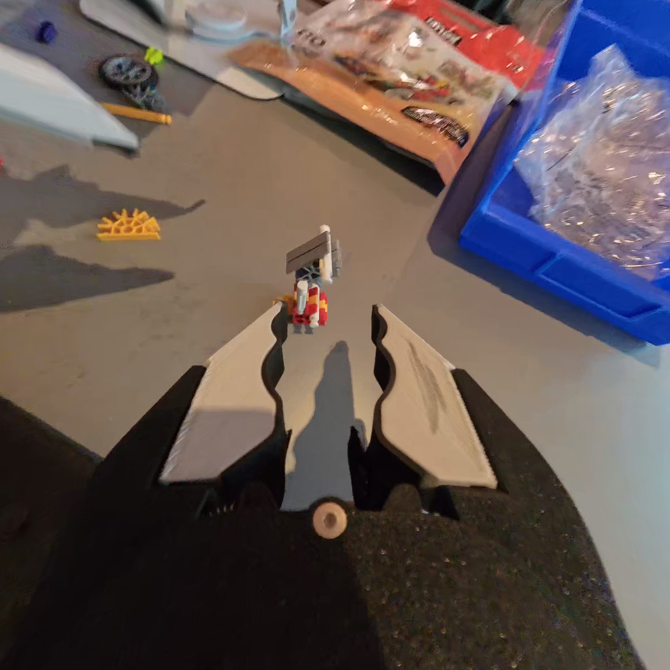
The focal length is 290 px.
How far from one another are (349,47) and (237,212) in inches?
10.62

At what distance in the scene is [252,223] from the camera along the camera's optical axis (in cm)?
22.8

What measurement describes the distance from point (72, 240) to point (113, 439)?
14.3 centimetres

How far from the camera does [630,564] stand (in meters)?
0.178

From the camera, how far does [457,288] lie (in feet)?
0.775

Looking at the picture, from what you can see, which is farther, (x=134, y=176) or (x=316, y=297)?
(x=134, y=176)

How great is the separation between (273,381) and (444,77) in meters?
0.415

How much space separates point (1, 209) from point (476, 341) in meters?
0.353

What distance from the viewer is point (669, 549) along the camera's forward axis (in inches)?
7.30

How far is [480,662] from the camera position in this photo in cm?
3.7

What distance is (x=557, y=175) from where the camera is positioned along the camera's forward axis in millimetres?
225

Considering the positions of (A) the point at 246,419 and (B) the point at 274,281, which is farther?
(B) the point at 274,281

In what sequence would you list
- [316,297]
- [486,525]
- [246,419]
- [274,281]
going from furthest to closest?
[274,281] → [316,297] → [246,419] → [486,525]

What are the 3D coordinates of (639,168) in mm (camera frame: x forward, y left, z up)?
(240, -251, 137)

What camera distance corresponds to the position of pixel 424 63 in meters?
0.337

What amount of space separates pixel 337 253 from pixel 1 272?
217 mm

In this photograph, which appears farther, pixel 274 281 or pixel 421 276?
pixel 421 276

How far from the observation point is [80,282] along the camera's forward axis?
7.42 inches

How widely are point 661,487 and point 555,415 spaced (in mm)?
83

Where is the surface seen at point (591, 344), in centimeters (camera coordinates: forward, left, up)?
(23.7, -21.0, -0.8)

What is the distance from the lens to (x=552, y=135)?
229 mm

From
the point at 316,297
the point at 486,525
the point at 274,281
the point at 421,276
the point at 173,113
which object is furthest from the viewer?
the point at 173,113

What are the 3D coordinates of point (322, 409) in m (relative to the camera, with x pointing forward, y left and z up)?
(0.183, 0.008, -0.048)
